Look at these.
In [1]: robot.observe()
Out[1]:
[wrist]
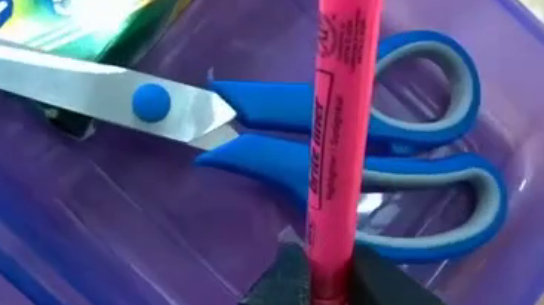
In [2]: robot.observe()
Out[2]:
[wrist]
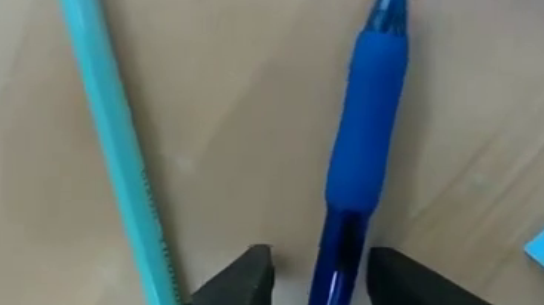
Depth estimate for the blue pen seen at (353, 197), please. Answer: 9.0 centimeters.
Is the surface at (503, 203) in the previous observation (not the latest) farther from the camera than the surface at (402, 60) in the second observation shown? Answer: Yes.
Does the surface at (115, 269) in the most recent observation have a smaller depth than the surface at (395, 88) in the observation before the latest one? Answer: Yes.
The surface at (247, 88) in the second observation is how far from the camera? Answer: 9.8 centimeters.
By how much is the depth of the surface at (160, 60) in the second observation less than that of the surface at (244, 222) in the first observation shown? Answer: 5.5 centimeters.
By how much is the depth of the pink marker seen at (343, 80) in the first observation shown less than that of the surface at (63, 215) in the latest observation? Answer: 2.9 centimeters.
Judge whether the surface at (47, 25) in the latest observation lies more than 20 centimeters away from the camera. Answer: No.
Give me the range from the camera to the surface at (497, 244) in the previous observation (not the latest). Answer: 16.2 centimeters.
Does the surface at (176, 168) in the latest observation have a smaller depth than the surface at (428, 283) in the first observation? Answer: Yes.
